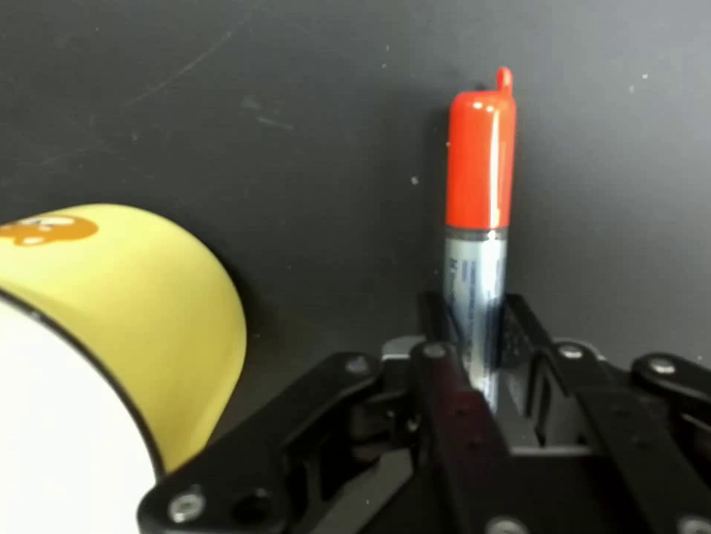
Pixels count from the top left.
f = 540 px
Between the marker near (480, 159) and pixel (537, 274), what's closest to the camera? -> the marker near (480, 159)
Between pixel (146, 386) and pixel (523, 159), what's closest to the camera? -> pixel (146, 386)
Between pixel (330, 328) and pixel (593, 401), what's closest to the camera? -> pixel (593, 401)
